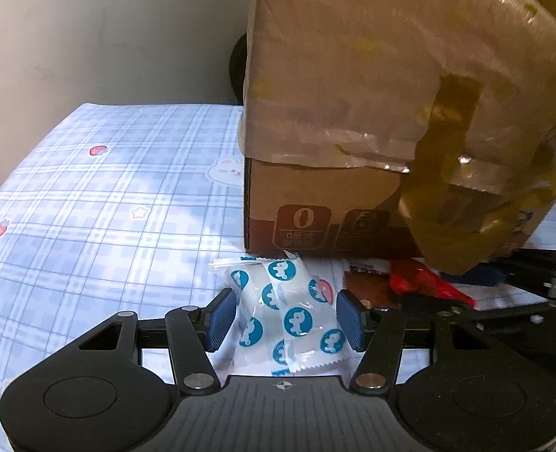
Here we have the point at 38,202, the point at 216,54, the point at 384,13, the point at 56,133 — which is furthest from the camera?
the point at 216,54

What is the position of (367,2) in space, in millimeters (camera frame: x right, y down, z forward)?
(36, -91, 89)

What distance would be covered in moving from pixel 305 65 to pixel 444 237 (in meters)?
0.147

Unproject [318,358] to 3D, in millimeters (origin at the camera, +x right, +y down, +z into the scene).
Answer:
(25, 81, 164)

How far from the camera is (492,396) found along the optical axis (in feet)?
0.141

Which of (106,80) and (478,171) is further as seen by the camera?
(106,80)

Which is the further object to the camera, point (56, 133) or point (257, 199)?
point (56, 133)

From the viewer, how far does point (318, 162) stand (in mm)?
161

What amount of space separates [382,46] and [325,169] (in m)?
0.081

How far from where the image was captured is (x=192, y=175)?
293mm

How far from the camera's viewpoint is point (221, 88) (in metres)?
1.380

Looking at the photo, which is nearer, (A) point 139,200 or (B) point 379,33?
(B) point 379,33

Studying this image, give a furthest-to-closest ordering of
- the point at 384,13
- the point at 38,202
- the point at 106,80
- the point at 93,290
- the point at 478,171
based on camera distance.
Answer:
1. the point at 106,80
2. the point at 38,202
3. the point at 93,290
4. the point at 478,171
5. the point at 384,13

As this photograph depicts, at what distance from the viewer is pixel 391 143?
0.150m

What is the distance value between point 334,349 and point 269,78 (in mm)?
156

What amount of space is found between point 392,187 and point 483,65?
99 mm

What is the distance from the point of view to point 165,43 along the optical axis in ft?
3.144

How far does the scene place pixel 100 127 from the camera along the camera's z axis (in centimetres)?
36.3

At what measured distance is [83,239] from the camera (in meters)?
0.219

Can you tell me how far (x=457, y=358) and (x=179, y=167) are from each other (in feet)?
0.995

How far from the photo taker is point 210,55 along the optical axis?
1.191 meters

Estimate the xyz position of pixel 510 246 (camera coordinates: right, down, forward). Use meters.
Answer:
(0.239, 0.022, 0.226)

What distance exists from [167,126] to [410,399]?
0.407m
